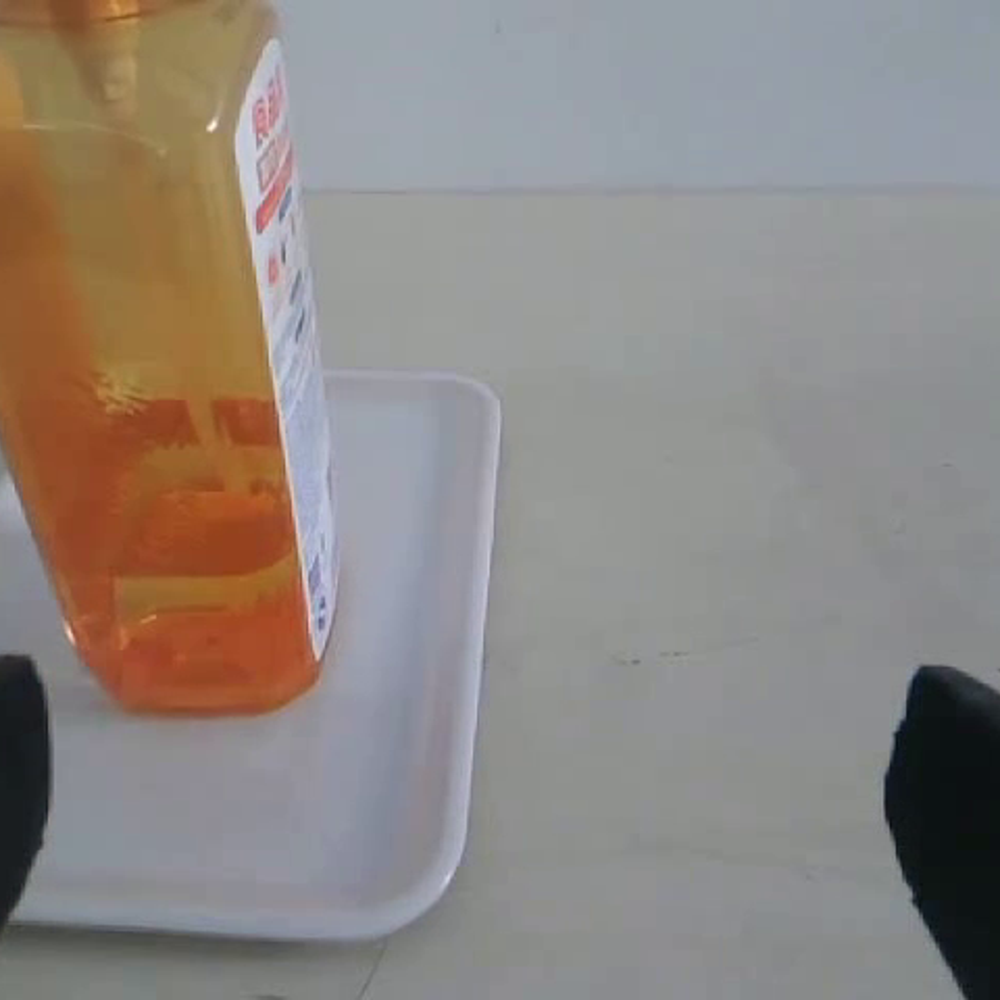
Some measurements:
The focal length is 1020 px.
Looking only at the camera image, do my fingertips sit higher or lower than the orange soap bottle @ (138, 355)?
lower
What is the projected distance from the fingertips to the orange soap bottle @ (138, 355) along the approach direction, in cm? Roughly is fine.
14
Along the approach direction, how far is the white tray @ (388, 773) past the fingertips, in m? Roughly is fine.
0.16
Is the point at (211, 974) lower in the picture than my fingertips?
yes
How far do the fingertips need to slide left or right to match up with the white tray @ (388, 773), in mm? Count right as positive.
-27
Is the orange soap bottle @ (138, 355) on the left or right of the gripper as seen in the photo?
left
